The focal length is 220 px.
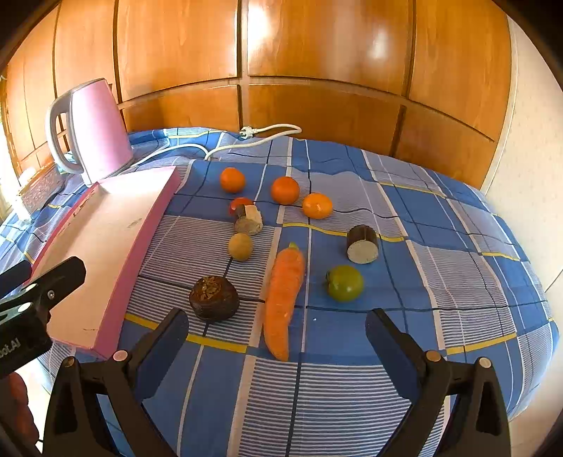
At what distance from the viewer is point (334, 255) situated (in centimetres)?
22.8

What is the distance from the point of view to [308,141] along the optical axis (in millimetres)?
460

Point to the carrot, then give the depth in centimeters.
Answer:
[282, 299], 16.6 centimeters

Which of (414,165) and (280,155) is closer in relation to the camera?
(280,155)

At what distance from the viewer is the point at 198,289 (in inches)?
6.60

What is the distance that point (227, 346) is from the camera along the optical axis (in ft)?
0.502

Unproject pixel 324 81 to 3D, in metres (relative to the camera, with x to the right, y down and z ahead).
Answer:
(0.110, -0.371, 0.375)

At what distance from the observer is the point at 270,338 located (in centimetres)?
15.0

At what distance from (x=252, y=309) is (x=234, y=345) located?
36mm

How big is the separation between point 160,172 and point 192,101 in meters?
0.273

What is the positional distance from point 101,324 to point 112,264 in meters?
0.106

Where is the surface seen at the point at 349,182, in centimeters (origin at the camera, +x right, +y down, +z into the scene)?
(12.2, -10.5, 33.6)

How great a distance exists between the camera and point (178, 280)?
19.5 centimetres

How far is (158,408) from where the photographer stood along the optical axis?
109 mm

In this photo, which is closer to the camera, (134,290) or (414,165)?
(134,290)

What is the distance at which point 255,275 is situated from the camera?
0.676ft

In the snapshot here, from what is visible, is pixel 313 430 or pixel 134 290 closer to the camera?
pixel 313 430

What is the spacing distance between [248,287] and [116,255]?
16.9 centimetres
